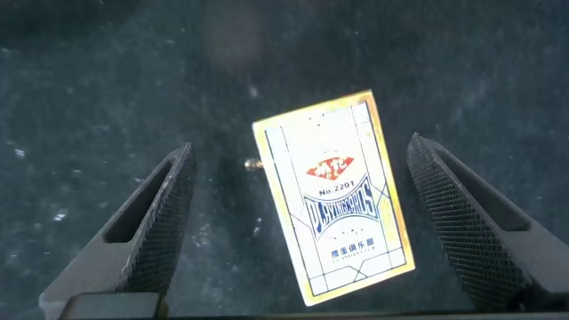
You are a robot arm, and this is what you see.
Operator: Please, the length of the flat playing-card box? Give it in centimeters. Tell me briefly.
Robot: 9.6cm end to end.
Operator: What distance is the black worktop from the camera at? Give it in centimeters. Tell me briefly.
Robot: About 14.1cm.
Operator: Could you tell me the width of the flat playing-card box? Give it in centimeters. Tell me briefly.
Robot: 6.1cm wide.
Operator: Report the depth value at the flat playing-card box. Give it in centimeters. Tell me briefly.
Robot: 14.1cm or so.
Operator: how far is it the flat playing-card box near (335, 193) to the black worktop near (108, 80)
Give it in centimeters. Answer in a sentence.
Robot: The distance is about 12.5cm.
